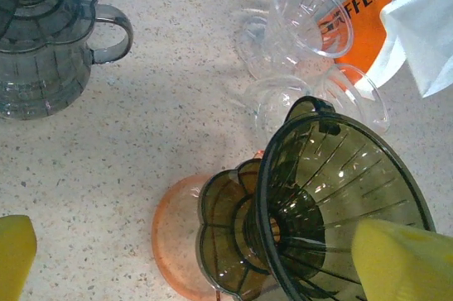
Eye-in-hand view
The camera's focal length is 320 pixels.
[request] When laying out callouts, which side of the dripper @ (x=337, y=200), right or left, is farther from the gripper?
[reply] right
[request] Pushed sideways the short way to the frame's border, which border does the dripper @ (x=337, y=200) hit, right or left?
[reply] right
